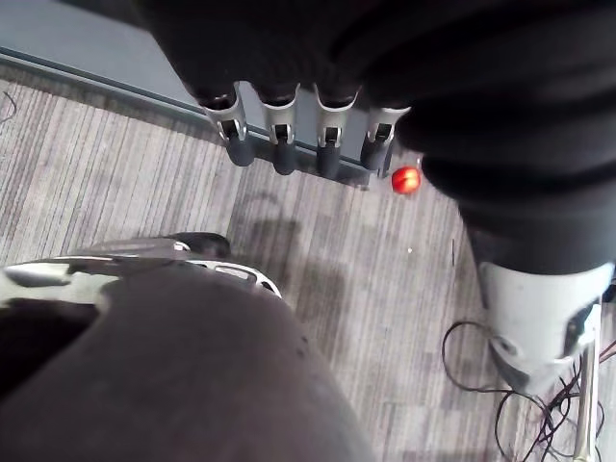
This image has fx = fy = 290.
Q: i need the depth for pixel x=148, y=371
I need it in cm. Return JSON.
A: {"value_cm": 6.2}
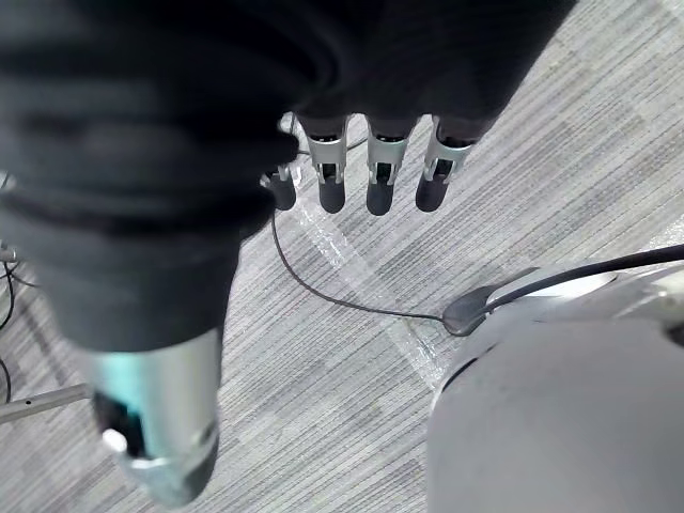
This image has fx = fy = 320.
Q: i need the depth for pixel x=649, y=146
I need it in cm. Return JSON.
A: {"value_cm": 52.0}
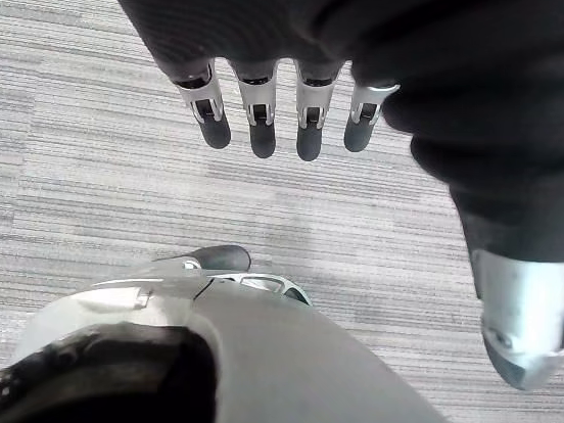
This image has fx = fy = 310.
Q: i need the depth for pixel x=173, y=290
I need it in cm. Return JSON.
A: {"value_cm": 15.2}
